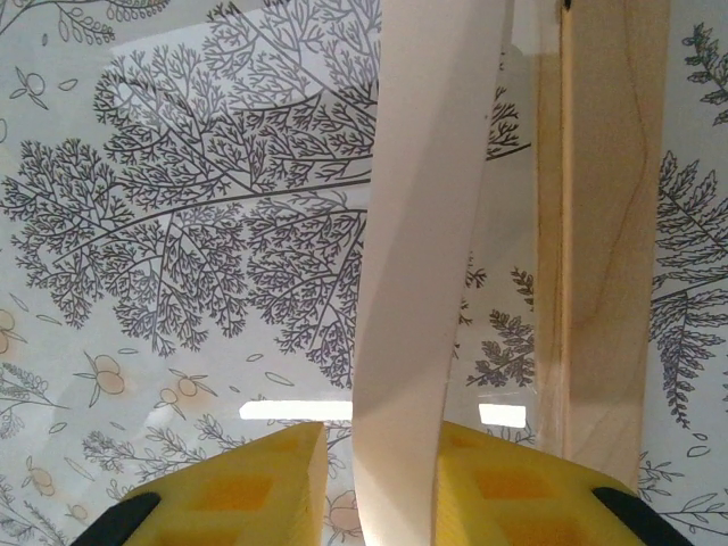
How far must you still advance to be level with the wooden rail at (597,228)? About 1.4 cm.
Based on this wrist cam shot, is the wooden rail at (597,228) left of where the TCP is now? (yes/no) No.
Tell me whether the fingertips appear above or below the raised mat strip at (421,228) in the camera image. Below.
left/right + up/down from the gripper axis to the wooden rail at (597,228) Right: 4.5 cm, then up: 4.2 cm.
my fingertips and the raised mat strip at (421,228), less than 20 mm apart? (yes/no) No.
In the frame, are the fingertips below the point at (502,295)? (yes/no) Yes.
